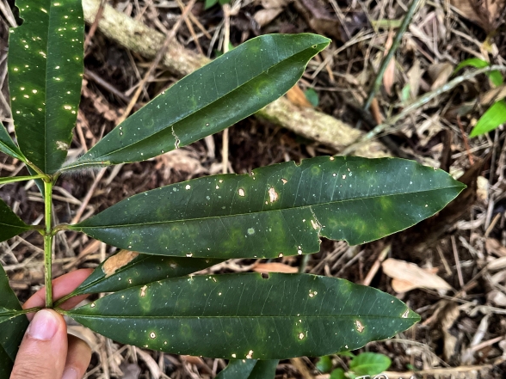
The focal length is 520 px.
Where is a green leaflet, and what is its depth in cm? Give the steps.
Location: (275, 208)
Endpoints: (72, 229), (461, 187)
Size in pixels = √((461 - 72)² + (229 - 187)²) = 391 px
Actual size ≈ 17.9 cm
Distance from the camera = focal length · actual size / size in pixels = 520 · 17.9 / 391 = 23.8 cm
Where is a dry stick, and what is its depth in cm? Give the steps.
Location: (195, 61)
Endpoints: (84, 9), (386, 154)
Size in pixels = √((386 - 84)² + (154 - 9)²) = 335 px
Actual size ≈ 23.8 cm
Distance from the camera = focal length · actual size / size in pixels = 520 · 23.8 / 335 = 36.9 cm
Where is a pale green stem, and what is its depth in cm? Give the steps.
Location: (48, 243)
Endpoints: (48, 181), (48, 307)
Size in pixels = 307 - 181 = 126 px
Actual size ≈ 6.3 cm
Distance from the camera = focal length · actual size / size in pixels = 520 · 6.3 / 126 = 26.0 cm
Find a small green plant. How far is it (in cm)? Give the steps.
Location: (494, 109)
Endpoints: (479, 58), (494, 129)
Size in pixels = √((494 - 479)² + (129 - 58)²) = 73 px
Actual size ≈ 5.4 cm
Distance from the camera = focal length · actual size / size in pixels = 520 · 5.4 / 73 = 38.5 cm
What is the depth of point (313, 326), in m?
0.237
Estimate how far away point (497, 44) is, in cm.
41.2
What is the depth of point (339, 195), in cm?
23.7
